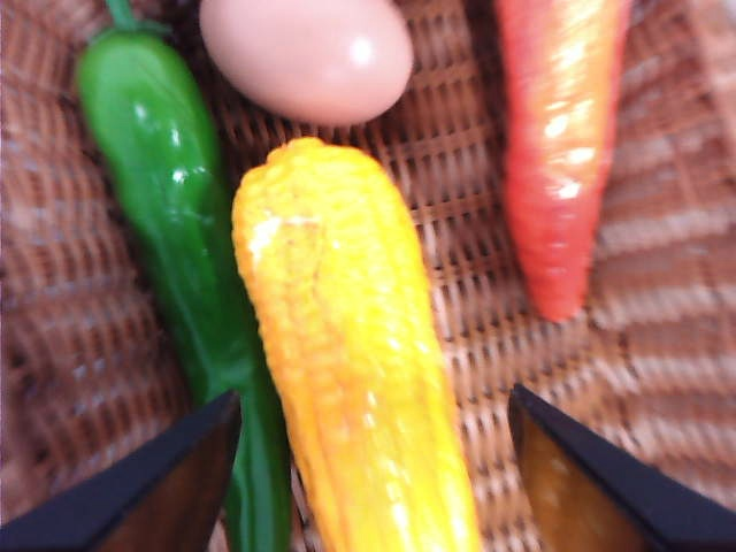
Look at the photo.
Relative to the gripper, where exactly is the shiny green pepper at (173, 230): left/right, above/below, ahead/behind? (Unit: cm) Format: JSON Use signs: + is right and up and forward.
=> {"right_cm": -5.6, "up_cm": 3.3, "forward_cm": 3.1}
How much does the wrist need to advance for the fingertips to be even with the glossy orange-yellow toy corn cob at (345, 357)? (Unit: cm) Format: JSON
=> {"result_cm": 0.6}
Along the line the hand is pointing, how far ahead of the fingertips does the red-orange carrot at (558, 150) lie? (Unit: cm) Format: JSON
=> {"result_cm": 4.5}
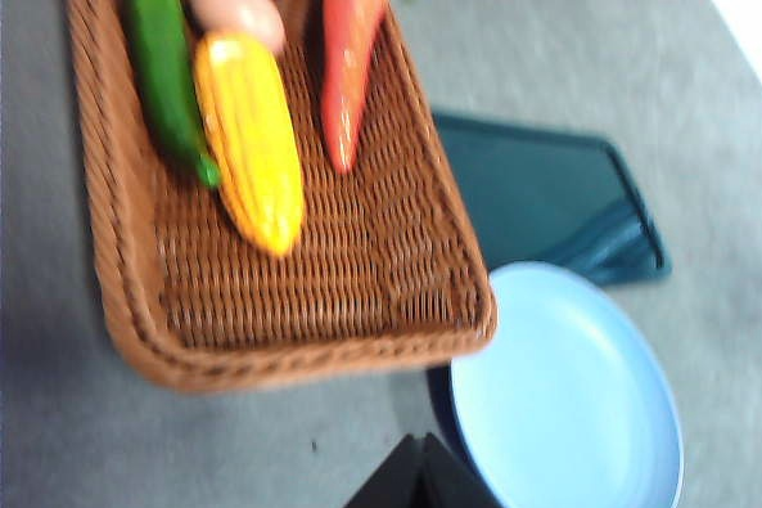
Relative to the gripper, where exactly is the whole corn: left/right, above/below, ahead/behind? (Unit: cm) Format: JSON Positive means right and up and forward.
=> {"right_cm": -8.9, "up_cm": 4.9, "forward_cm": 21.0}
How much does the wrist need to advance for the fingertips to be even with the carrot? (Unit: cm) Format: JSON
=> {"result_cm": 29.8}
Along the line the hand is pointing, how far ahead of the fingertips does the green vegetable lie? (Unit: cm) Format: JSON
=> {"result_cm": 22.9}
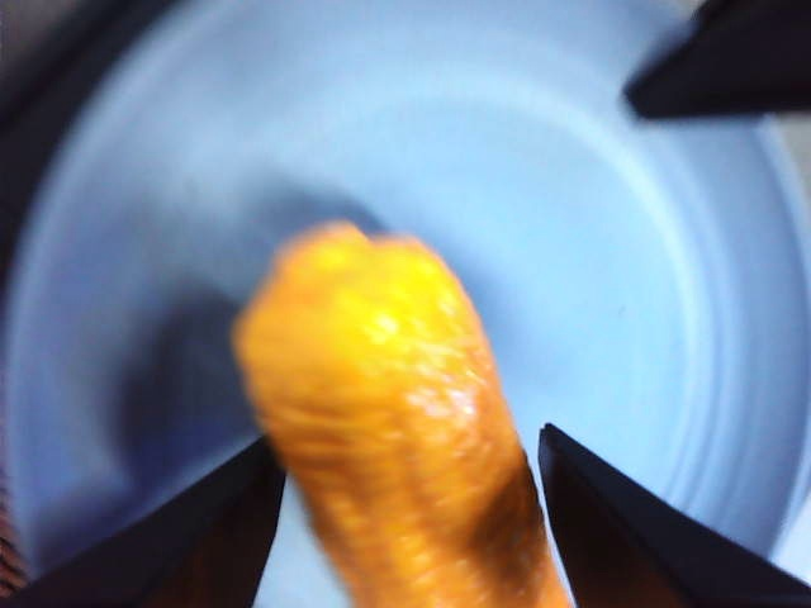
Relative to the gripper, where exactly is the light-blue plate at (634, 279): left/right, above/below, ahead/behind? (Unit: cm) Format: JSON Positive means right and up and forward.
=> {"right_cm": 7.4, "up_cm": 1.0, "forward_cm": 8.3}
